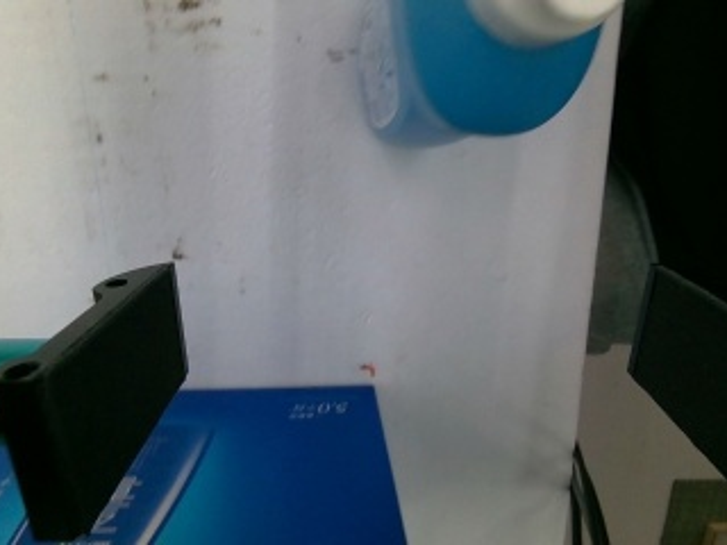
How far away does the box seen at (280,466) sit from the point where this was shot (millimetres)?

235 mm

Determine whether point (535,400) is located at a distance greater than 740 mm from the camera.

no

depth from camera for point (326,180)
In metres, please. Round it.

0.28 m

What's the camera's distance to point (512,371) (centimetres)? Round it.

32 cm

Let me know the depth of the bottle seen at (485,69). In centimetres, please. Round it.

12 cm

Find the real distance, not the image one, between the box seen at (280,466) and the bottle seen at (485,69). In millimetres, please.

196 mm

